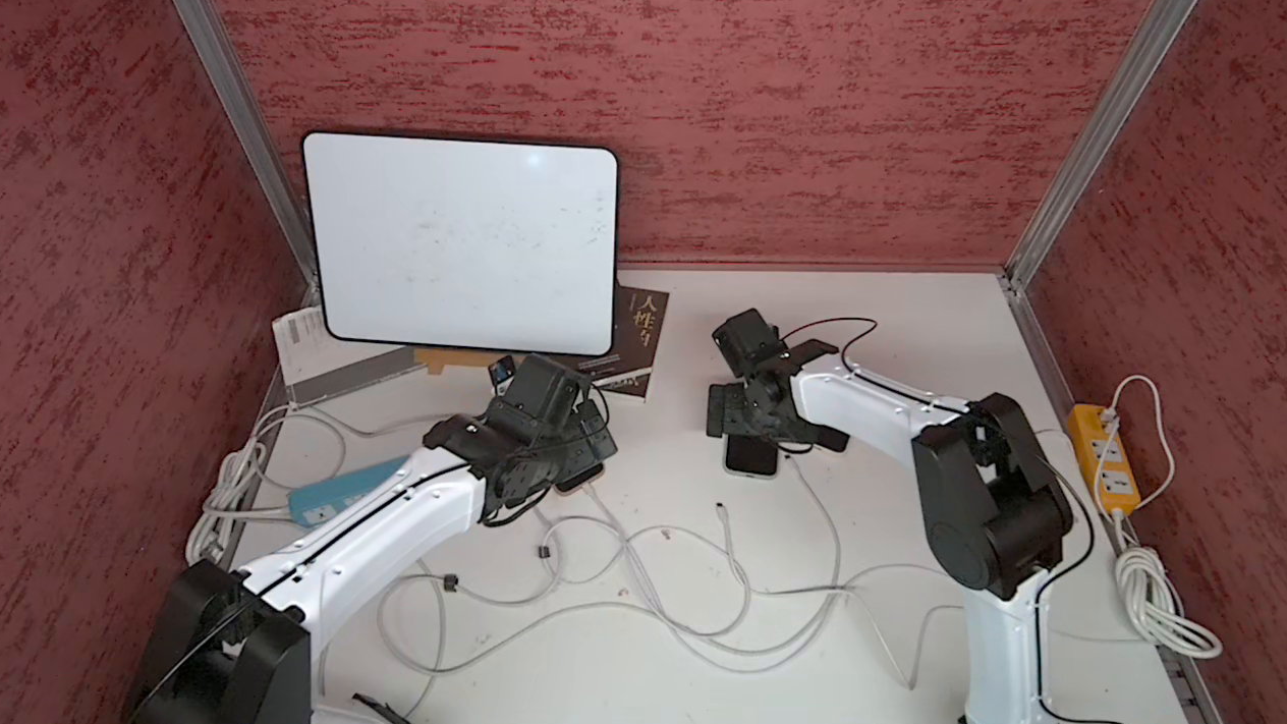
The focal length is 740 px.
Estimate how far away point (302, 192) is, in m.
0.993
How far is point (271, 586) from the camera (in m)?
0.450
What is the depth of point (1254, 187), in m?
0.810
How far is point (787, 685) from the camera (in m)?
0.834
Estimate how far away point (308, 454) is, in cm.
100.9
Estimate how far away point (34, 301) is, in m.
0.688
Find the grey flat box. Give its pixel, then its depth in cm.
(319, 370), 109.1 cm
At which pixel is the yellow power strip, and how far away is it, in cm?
(1104, 456), 95.7 cm
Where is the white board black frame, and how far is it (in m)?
(420, 240), 1.007 m
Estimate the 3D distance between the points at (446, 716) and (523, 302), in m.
0.511
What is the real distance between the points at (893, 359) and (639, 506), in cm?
46.7
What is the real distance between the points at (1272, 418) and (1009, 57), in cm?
53.0
